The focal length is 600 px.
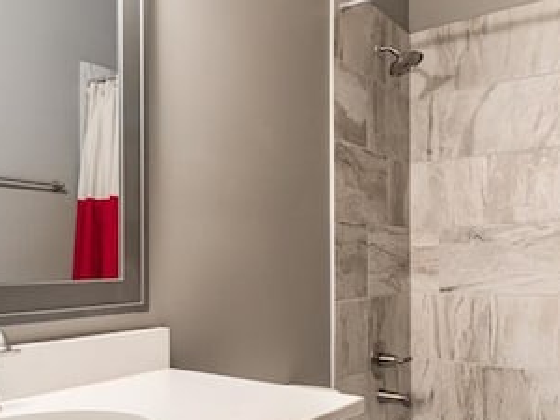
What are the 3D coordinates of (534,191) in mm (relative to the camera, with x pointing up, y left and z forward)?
(61, -955, 2376)

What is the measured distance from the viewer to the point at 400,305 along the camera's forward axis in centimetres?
250

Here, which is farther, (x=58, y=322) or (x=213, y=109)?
(x=213, y=109)

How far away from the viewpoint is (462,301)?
8.17ft

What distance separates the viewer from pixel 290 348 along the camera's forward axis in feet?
5.92

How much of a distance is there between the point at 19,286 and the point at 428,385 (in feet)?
6.26

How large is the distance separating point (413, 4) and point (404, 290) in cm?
122

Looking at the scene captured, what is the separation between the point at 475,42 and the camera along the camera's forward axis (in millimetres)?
2549

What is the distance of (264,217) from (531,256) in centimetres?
119

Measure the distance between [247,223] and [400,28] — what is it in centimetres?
136

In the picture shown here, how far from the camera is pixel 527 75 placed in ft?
7.97

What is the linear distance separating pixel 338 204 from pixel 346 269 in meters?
0.23

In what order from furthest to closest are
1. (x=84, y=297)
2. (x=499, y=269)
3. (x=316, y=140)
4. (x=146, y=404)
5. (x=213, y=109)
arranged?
(x=499, y=269)
(x=316, y=140)
(x=213, y=109)
(x=84, y=297)
(x=146, y=404)

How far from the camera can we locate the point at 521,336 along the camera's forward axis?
7.75 feet

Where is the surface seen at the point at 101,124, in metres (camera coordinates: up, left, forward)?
(0.18, 0.39, 1.28)

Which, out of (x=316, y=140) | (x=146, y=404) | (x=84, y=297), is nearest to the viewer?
(x=146, y=404)

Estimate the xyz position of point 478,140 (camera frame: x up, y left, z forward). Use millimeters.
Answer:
(266, -784, 2504)

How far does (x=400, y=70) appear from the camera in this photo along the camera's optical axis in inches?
97.8

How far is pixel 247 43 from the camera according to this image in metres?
1.71

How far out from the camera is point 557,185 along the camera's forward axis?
7.65 feet

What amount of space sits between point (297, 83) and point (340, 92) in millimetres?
245

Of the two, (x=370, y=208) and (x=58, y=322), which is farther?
(x=370, y=208)
